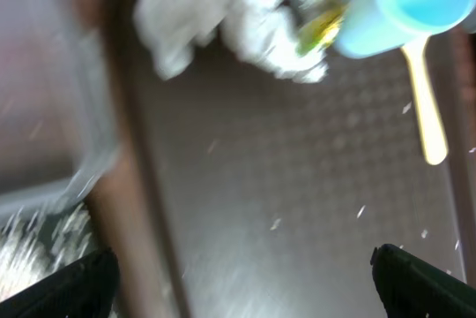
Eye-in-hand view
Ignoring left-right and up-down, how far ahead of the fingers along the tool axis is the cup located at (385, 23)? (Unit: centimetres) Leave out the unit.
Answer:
13.4
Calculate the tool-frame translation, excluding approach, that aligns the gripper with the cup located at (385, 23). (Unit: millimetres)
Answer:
right: 93 and up: 70
